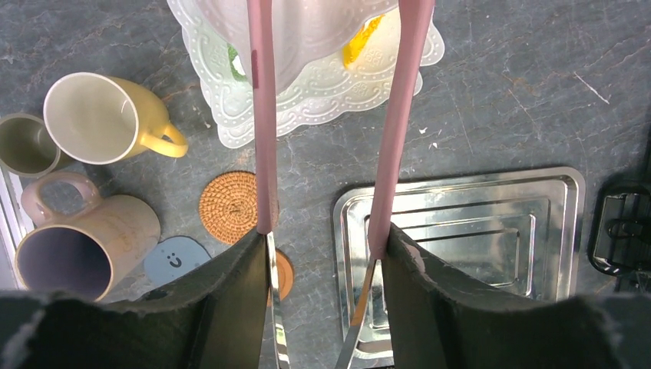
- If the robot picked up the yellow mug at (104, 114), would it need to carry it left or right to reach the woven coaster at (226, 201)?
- Right
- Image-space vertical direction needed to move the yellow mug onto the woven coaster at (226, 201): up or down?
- Down
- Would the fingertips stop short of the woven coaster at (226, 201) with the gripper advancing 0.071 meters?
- Yes
